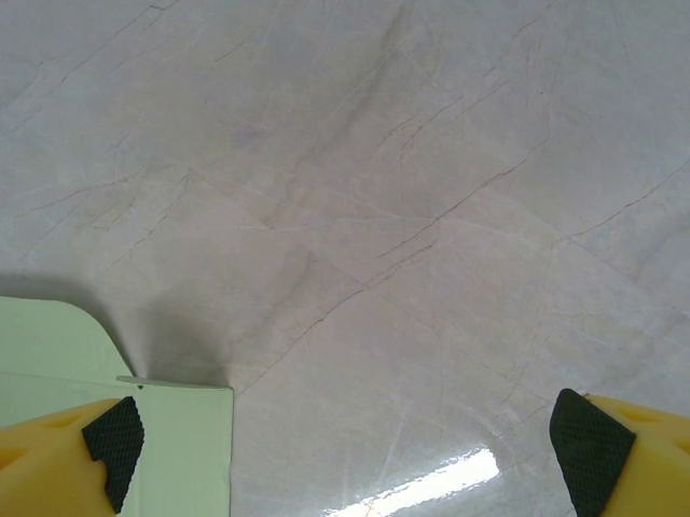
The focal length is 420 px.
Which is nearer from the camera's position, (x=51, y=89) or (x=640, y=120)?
(x=640, y=120)

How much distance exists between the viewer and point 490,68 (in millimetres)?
152

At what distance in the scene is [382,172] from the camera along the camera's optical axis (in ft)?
0.526

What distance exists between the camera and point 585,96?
0.488ft

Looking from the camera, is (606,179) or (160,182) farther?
(160,182)

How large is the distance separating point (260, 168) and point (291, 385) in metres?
0.089

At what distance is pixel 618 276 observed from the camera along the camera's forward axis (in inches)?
6.07

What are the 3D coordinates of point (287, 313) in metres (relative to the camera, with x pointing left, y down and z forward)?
(0.021, 0.022, 0.171)

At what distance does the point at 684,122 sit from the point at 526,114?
0.053m

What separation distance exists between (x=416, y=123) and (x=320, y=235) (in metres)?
0.055

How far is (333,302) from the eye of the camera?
169 millimetres

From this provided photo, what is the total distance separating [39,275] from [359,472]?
0.532ft

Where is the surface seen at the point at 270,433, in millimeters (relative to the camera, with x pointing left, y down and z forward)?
(30, 73, 178)

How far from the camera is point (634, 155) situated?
0.149 meters

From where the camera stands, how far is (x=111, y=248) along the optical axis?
17.8 centimetres

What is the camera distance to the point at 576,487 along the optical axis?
8.5 centimetres

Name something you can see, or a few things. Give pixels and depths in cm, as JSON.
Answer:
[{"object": "paper box", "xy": [183, 452], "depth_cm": 18.5}]
